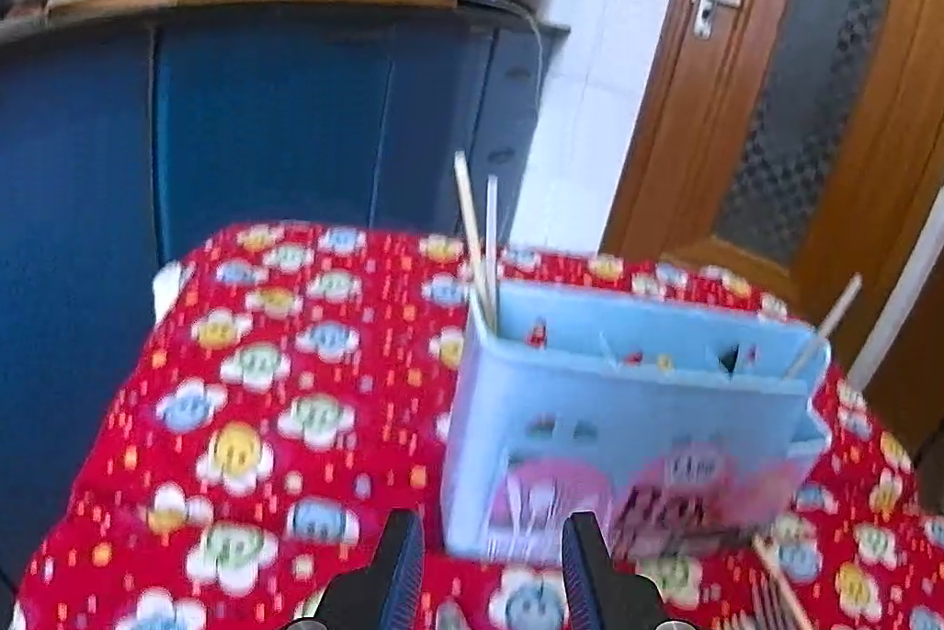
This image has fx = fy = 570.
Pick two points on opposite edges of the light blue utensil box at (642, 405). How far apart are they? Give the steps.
Actual span ≈ 12.4 cm
Edge pixels: (625, 556), (655, 300)
Apparent span = √((655 - 625)² + (556 - 300)²) = 258 px
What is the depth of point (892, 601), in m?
0.26
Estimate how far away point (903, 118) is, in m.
1.09
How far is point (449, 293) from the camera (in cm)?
43.1
